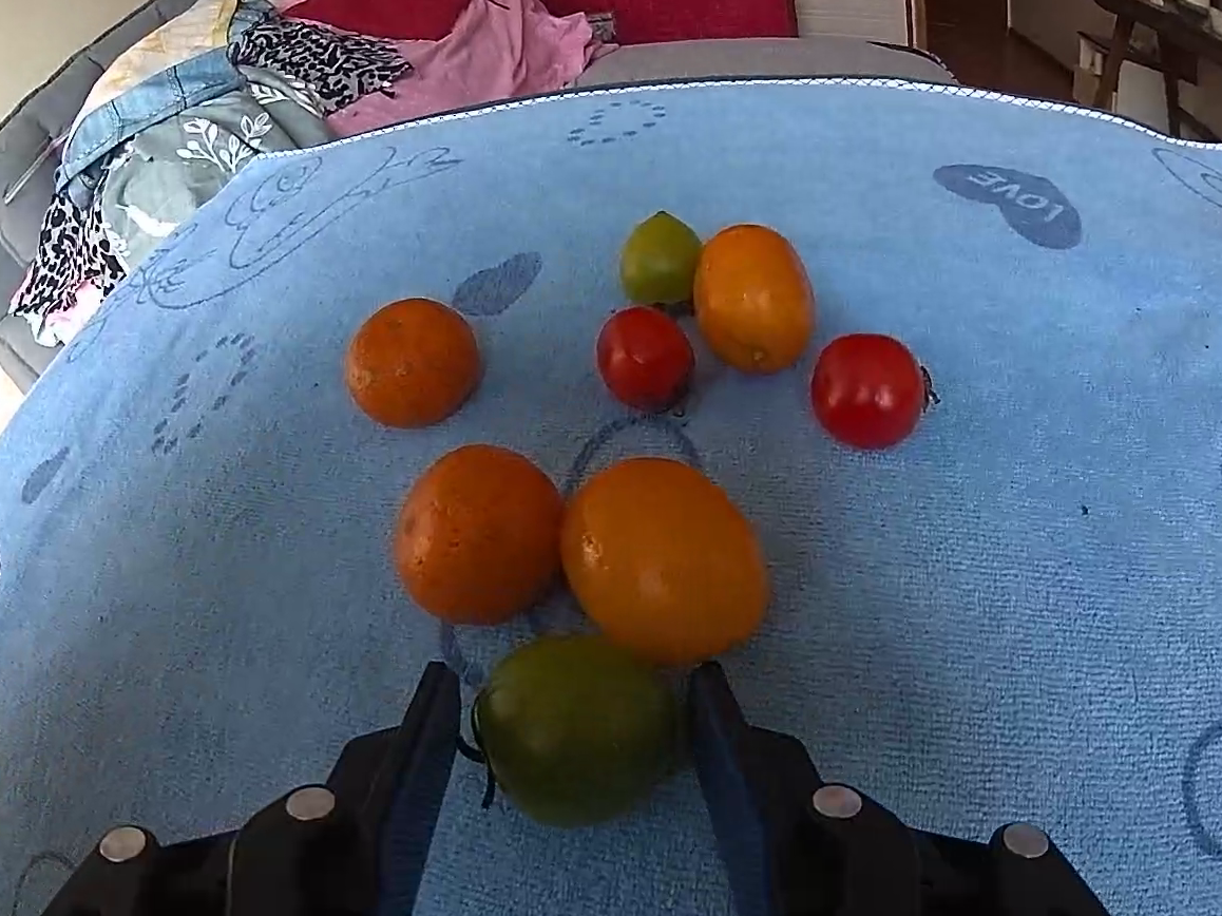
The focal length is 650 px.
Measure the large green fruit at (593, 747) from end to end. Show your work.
Physical span ≈ 3.4 cm
Edge pixels: (505, 658), (643, 797)
Span in pixels = √((643 − 505)² + (797 − 658)²) = 196 px
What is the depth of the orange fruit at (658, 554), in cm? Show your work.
Physical span ≈ 4.1 cm
Edge pixels: (607, 469), (718, 653)
Span in pixels = √((718 − 607)² + (653 − 469)²) = 215 px
Depth = focal length × physical span / span in pixels = 650 × 4.1 / 215 = 12.4 cm
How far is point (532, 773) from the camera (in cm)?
10.2
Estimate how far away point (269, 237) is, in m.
0.305
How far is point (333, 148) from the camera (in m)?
0.392
